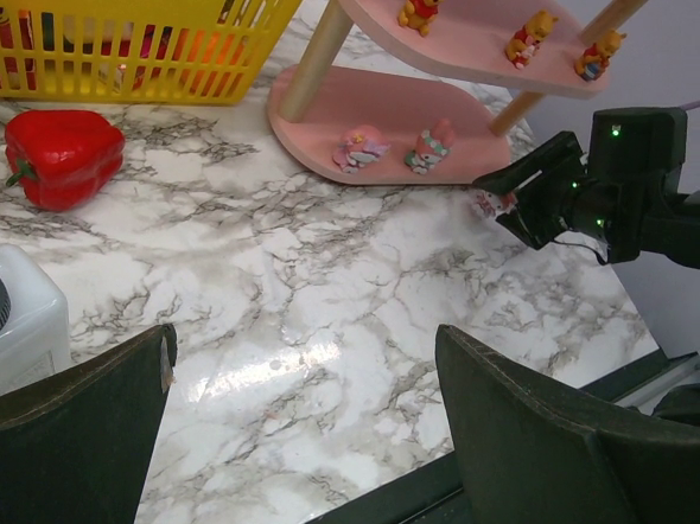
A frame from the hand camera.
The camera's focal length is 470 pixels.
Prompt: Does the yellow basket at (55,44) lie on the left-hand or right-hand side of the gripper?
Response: left

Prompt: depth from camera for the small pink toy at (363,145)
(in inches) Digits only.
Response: 19.4

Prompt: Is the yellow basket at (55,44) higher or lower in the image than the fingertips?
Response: higher

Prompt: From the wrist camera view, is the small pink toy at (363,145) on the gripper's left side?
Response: no

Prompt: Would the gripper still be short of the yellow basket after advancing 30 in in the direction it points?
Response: no

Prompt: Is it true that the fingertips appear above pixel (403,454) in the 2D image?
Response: yes

